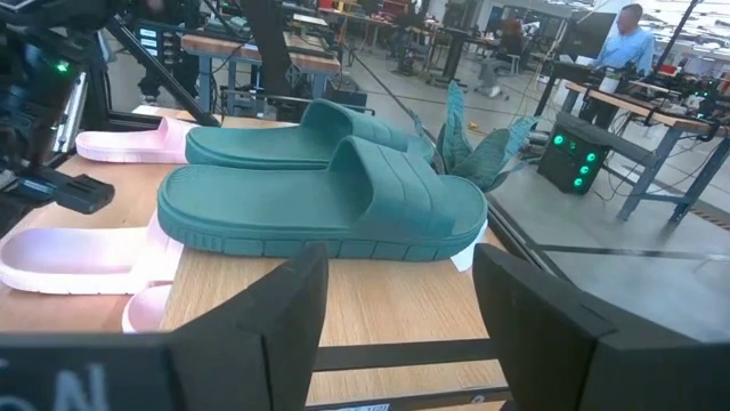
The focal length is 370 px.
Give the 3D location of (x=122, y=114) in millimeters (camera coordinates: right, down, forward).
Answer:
(-493, -183, 749)

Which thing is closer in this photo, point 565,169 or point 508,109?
point 565,169

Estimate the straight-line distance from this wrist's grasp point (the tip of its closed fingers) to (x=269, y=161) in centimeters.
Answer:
23.8

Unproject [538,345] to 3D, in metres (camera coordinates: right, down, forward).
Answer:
(0.034, 0.028, 0.072)

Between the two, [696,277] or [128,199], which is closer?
[128,199]

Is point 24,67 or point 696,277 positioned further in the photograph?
point 696,277

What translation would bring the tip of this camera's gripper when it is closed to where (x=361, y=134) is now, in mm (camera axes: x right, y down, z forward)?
(-13, -82, 224)

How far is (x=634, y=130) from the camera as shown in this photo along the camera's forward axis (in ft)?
10.45

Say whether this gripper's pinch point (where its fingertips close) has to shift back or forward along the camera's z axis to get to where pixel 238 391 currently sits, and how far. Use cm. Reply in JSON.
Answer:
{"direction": "back", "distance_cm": 5.3}

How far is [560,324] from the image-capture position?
65 mm

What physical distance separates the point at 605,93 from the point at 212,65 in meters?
3.10

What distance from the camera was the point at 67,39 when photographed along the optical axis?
13.14 inches

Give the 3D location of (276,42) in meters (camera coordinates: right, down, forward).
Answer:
(-0.149, -0.276, 0.630)

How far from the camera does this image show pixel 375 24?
16.015ft

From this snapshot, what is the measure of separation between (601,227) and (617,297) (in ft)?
2.96

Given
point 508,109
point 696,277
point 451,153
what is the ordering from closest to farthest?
point 451,153, point 696,277, point 508,109

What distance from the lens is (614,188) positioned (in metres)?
3.21

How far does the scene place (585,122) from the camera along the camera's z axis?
3357mm

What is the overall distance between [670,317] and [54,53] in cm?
260.8

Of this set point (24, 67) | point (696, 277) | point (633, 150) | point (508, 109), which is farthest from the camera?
point (508, 109)

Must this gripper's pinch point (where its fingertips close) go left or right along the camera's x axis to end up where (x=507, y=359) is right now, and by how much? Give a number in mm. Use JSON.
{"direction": "right", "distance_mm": 23}

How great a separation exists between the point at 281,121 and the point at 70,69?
44.7 cm

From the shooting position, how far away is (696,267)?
8.112ft

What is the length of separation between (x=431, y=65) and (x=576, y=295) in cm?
517.5

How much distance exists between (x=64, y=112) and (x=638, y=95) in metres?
3.85

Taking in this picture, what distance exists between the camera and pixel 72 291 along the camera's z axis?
37.1cm

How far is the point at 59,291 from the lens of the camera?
369 mm
